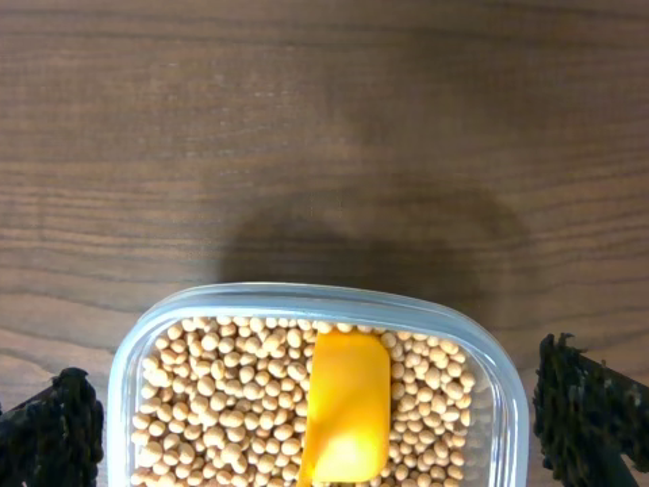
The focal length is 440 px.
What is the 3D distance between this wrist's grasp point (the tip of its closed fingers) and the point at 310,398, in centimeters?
7.8

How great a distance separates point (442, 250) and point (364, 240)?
4.0cm

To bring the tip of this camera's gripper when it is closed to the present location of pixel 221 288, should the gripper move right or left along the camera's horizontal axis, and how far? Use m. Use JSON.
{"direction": "left", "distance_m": 0.036}

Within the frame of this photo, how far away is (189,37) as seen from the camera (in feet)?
0.74

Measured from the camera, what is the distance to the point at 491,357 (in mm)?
158

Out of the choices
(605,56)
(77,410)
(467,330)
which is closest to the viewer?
(77,410)

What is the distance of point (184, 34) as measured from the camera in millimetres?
227

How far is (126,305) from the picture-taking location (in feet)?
0.79

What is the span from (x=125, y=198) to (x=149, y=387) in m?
0.11

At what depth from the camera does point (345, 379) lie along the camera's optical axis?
0.555 ft

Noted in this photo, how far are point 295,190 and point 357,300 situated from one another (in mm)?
84

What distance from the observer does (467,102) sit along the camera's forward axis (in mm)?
221

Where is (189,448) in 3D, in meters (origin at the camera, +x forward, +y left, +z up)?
(0.175, 0.055, -0.083)

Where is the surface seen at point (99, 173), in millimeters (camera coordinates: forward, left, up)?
(236, 125, 38)

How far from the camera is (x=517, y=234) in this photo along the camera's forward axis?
0.23 meters

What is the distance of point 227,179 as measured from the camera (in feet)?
0.76

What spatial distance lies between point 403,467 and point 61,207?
8.74 inches

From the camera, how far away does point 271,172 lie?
23.0 cm

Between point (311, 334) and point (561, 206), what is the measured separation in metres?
0.14

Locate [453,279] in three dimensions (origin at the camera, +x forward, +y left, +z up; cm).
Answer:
(22.8, -6.6, -1.8)

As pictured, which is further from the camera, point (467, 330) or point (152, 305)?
point (152, 305)

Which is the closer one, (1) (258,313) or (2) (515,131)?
(1) (258,313)

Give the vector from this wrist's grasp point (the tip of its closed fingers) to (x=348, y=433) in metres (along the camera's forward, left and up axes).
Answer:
(0.068, -0.014, -0.036)

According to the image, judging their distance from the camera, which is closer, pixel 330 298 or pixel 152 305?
pixel 330 298

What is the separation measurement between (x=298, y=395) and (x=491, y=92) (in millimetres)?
170

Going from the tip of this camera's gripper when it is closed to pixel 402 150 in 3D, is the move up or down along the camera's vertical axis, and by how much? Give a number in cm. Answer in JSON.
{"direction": "up", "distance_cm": 8.1}

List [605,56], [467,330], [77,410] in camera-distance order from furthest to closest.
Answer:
[605,56] > [467,330] > [77,410]
